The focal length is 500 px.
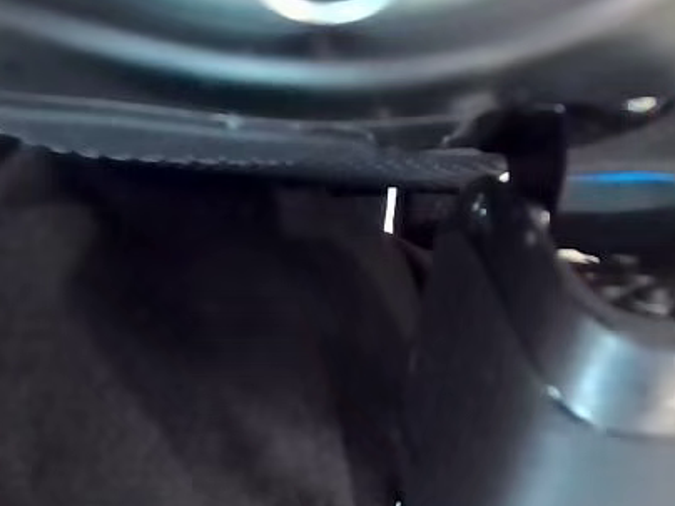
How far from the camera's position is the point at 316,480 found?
7.7cm

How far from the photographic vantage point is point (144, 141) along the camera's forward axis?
0.207 feet

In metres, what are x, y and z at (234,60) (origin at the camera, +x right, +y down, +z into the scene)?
(-0.011, -0.019, 0.051)

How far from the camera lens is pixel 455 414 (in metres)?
0.060

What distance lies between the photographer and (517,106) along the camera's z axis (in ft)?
0.185

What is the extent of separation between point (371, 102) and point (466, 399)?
36 millimetres

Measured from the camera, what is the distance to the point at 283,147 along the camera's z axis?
0.064m

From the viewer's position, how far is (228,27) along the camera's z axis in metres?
0.049

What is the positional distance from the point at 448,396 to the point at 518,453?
14 millimetres

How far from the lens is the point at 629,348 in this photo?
0.042 meters

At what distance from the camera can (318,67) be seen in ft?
0.169

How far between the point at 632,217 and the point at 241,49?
1.74 inches

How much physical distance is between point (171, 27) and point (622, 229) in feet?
0.166

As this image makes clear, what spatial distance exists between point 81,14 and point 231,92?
0.016 metres

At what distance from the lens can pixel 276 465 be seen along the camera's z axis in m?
0.077

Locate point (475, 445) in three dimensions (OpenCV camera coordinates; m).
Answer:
(0.015, 0.022, 0.055)

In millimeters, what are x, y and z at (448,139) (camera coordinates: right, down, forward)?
(13, -14, 62)
